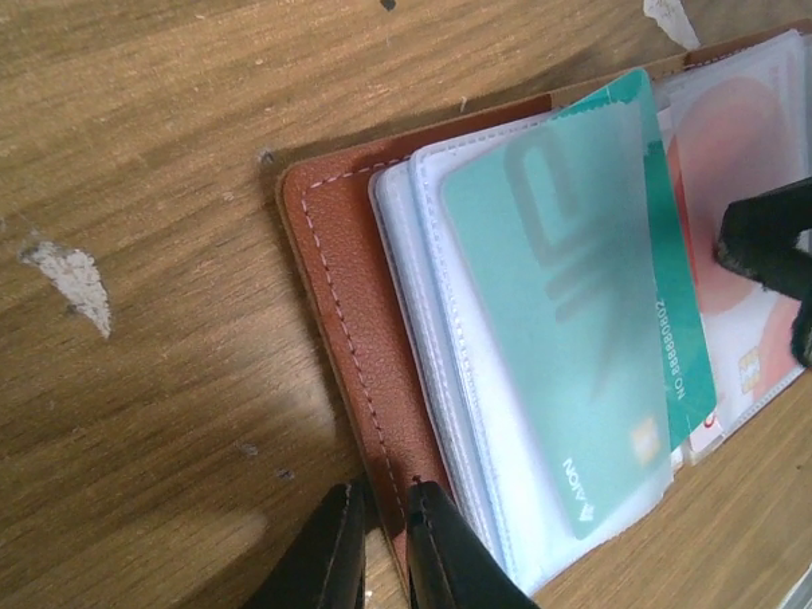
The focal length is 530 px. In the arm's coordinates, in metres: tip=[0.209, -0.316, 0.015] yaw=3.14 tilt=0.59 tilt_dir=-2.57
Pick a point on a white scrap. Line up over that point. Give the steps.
White scrap: at (71, 271)
Where the gripper would land: (385, 515)
Error right in the image ≈ -0.045 m
Error up in the image ≈ 0.045 m
Image right, in the arm's axes = (cos(yaw), sin(yaw)) = (cos(3.14), sin(3.14)) = (-1.000, 0.002)
Image up, in the arm's axes = (-sin(yaw), cos(yaw)) = (-0.002, -1.000)
Move = error right × image right + error up × image up = -0.045 × (-1.000, 0.002) + 0.045 × (-0.002, -1.000) = (0.045, -0.045) m
Target = tip + move = (0.209, -0.316) + (0.045, -0.045) = (0.254, -0.361) m
Length of the move = √(0.045² + (-0.045)²) = 0.064 m
Lined up to begin with (within 0.02 m)? 0.064 ≥ 0.02, so no
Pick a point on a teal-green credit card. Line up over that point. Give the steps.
Teal-green credit card: at (549, 211)
Where the gripper would land: (385, 515)
Error right in the image ≈ 0.030 m
Error up in the image ≈ 0.054 m
Image right, in the arm's axes = (cos(yaw), sin(yaw)) = (cos(3.14), sin(3.14)) = (-1.000, 0.002)
Image up, in the arm's axes = (-sin(yaw), cos(yaw)) = (-0.002, -1.000)
Move = error right × image right + error up × image up = 0.030 × (-1.000, 0.002) + 0.054 × (-0.002, -1.000) = (-0.030, -0.054) m
Target = tip + move = (0.209, -0.316) + (-0.030, -0.054) = (0.179, -0.370) m
Length of the move = √((-0.030)² + (-0.054)²) = 0.062 m
Lined up to begin with (within 0.02 m)? 0.062 ≥ 0.02, so no
